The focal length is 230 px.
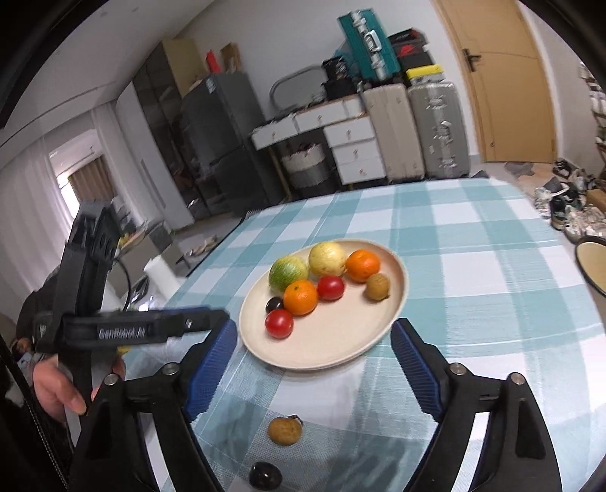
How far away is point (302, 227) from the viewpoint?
490mm

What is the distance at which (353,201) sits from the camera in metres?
0.511

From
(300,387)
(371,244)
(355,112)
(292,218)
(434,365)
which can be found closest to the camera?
(434,365)

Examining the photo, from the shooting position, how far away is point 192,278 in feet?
1.597

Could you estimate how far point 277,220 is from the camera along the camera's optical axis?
0.571 metres

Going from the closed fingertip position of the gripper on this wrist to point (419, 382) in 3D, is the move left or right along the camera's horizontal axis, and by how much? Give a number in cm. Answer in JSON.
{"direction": "right", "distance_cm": 4.1}

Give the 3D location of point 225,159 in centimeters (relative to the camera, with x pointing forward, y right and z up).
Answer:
(230.1, -98.7, 114.9)

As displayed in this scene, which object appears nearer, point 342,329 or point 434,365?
point 434,365

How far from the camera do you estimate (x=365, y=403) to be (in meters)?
0.167

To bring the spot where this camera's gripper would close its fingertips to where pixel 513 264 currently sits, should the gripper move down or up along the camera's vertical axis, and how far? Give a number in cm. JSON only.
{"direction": "up", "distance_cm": 3.3}

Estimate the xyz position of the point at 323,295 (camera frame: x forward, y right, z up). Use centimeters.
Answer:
(27.1, 1.1, -3.9)

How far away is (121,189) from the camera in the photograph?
2616 millimetres

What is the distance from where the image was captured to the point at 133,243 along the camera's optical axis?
3.526 feet

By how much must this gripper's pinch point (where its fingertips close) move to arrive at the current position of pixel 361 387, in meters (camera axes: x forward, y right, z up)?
(0.052, 0.041, -0.075)

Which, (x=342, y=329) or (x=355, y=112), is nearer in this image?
(x=342, y=329)

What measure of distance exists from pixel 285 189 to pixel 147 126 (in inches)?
98.67

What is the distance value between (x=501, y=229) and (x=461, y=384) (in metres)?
0.325

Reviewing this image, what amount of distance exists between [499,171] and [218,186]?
3.320 meters

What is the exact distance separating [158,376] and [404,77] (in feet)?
7.293

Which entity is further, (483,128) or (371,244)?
(483,128)

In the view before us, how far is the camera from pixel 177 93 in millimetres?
2047

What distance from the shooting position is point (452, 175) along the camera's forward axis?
1628 millimetres

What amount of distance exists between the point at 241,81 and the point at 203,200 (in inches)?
68.36

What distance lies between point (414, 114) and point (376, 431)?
2018 mm

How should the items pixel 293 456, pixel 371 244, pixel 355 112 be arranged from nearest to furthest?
pixel 293 456 < pixel 371 244 < pixel 355 112

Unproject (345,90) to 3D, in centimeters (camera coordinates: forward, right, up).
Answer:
(161.5, 27.7, 149.5)

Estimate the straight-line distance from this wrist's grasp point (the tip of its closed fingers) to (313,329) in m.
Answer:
0.130
